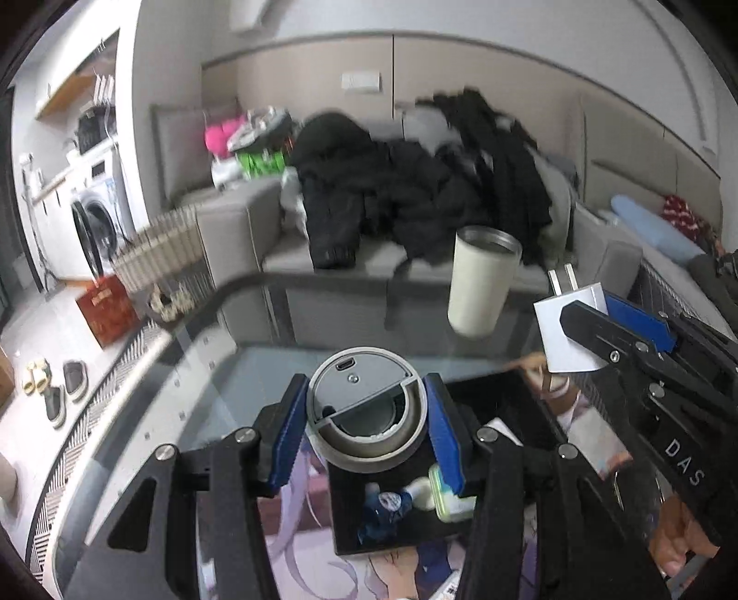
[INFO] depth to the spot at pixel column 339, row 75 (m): 0.965
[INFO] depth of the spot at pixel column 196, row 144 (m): 0.930
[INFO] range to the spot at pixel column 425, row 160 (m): 0.771
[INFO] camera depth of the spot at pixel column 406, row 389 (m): 0.111
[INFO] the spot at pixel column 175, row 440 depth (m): 0.225
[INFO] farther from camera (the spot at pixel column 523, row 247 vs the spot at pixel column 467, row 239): spot at pixel column 523, row 247
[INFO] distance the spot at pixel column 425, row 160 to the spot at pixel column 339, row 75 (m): 0.708
